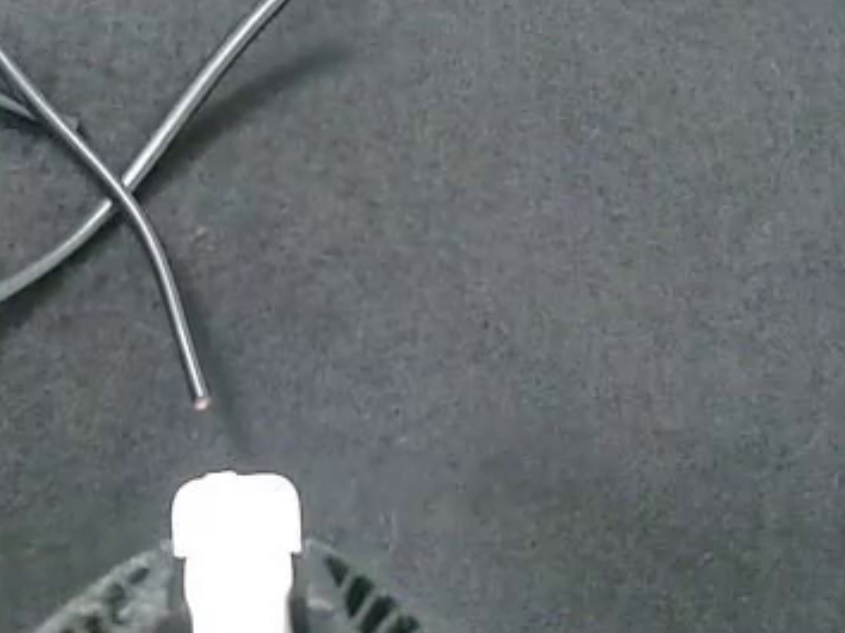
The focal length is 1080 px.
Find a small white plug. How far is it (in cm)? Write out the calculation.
Location: (239, 543)
Edges: (186, 592), (290, 585)
Span in the image = sqrt((290 - 186)^2 + (592 - 585)^2) = 104 px
Actual span ≈ 1.2 cm
Distance = focal length * actual span / span in the image = 1080 * 1.2 / 104 = 12.5 cm
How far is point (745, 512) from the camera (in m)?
0.22
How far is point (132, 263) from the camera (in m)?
0.23
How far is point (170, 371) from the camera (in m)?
0.22
